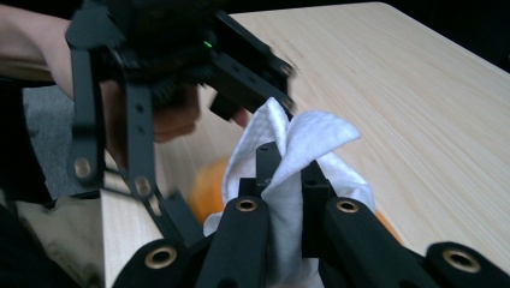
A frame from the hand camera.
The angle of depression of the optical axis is 48 deg.
